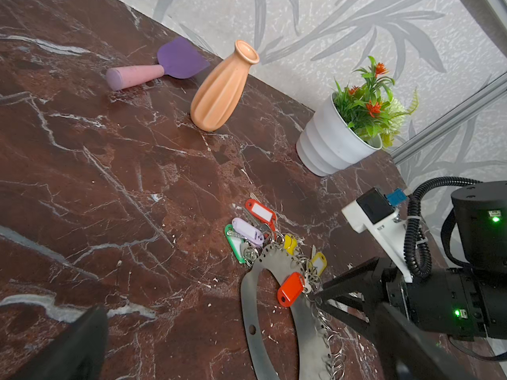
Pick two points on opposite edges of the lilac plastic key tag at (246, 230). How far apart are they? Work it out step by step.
Physical span ≈ 5.1 cm
Opposite edges: (232, 220), (263, 242)
Apparent span = √((263 − 232)² + (242 − 220)²) = 38 px
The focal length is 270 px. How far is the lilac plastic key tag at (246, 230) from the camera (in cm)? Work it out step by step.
Depth = focal length × physical span ÷ apparent span = 270 × 5.1 ÷ 38 = 36.2 cm
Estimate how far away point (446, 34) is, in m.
0.62
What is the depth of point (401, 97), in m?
0.74
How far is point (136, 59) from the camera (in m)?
0.42
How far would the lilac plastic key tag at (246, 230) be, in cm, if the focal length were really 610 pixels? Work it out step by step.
Depth = focal length × physical span ÷ apparent span = 610 × 5.1 ÷ 38 = 81.9 cm
